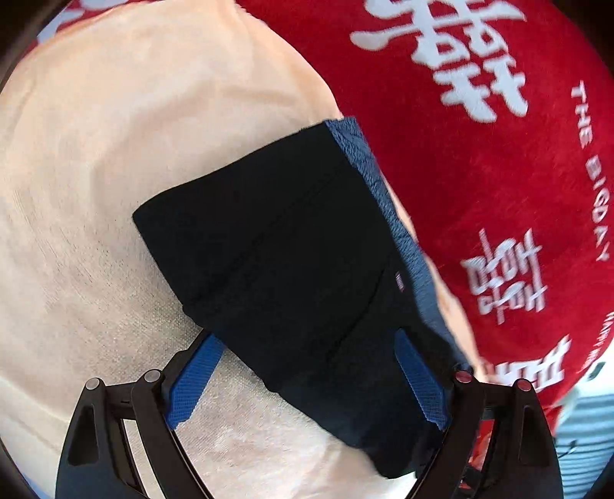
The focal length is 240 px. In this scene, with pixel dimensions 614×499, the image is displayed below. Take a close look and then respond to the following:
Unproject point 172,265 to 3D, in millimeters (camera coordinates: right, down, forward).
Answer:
(-66, 2, 103)

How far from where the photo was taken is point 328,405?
0.168 m

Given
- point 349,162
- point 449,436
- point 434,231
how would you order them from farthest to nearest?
1. point 434,231
2. point 349,162
3. point 449,436

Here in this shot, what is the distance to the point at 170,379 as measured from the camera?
68 mm

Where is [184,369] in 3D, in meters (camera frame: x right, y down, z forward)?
(-0.047, 0.041, 0.074)

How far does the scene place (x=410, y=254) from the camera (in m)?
0.239

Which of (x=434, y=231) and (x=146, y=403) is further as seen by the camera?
(x=434, y=231)

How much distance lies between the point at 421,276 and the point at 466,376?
0.670ft

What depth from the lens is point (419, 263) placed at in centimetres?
25.3

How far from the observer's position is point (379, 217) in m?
0.207

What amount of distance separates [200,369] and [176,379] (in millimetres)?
17

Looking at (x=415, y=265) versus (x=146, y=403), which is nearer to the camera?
(x=146, y=403)

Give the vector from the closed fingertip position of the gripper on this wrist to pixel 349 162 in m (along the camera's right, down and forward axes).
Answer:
(0.035, -0.119, 0.059)

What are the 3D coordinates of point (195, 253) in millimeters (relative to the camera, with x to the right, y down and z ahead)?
(-55, -4, 107)

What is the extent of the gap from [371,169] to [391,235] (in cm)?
6.6

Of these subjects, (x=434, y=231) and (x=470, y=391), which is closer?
(x=470, y=391)

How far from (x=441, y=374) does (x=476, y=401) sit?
20mm

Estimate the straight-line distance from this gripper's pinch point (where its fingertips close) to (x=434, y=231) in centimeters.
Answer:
25.9

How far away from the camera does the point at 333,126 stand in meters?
0.184

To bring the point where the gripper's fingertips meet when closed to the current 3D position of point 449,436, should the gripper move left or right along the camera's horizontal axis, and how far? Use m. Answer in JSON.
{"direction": "right", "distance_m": 0.040}

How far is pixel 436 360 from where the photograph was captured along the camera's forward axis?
80 millimetres

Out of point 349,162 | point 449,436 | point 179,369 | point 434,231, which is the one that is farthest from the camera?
point 434,231

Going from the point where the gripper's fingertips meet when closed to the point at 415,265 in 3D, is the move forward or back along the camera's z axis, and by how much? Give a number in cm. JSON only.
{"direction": "forward", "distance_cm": 11.5}

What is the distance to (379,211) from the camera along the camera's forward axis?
208 mm

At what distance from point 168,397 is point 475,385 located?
0.354 feet

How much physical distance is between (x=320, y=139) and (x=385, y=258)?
118 millimetres

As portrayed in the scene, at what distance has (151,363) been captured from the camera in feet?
0.332
